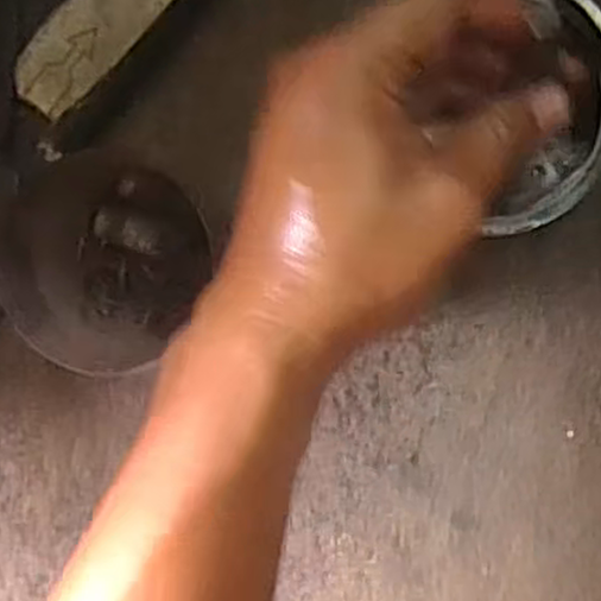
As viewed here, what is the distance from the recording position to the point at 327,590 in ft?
1.405

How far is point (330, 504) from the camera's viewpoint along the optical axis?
0.428 m

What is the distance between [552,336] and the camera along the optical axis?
16.05 inches

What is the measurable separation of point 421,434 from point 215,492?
0.653 feet

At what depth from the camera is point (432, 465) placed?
0.420m

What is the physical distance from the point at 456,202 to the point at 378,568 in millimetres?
233

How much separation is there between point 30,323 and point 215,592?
0.143m

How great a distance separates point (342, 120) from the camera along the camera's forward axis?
0.836 feet

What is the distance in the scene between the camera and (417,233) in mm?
254

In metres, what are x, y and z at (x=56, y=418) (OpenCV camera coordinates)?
(-0.119, 0.059, 0.445)

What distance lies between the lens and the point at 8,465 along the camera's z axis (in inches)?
17.66

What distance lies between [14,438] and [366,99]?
0.918 feet

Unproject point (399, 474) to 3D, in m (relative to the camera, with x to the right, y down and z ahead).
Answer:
(0.049, 0.085, 0.423)

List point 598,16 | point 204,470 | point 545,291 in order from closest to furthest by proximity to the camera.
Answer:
point 204,470, point 598,16, point 545,291

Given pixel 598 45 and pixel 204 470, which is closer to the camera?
pixel 204 470

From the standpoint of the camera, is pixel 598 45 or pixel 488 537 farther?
pixel 488 537

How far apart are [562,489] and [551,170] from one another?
0.537ft

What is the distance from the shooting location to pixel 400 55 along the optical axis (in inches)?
10.11

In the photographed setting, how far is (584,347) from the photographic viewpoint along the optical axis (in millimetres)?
406

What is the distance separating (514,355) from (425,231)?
17.7cm

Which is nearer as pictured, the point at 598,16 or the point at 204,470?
the point at 204,470

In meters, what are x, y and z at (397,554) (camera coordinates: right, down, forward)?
(0.048, 0.125, 0.423)

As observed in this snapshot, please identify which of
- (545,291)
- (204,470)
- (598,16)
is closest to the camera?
(204,470)
